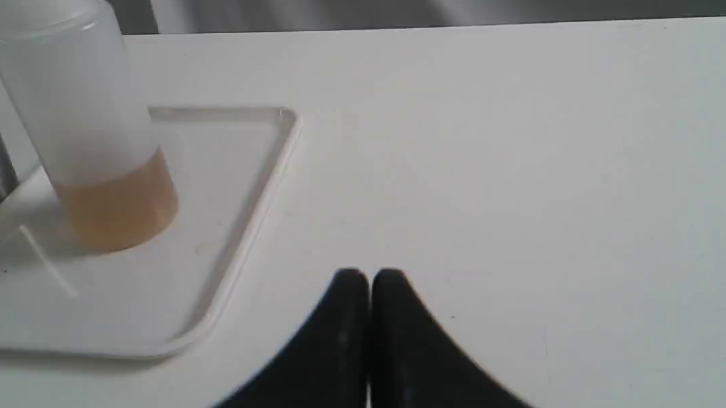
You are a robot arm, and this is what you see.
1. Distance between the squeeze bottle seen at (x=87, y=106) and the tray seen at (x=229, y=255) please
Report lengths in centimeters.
Straight line: 12.1 cm.
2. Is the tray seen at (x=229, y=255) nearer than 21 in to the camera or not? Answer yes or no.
Yes
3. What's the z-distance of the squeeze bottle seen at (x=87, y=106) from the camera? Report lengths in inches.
It's about 13.1 in away.
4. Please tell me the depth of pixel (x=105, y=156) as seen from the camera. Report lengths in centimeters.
Roughly 35.1 cm.
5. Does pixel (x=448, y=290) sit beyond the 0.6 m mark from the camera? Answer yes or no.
No
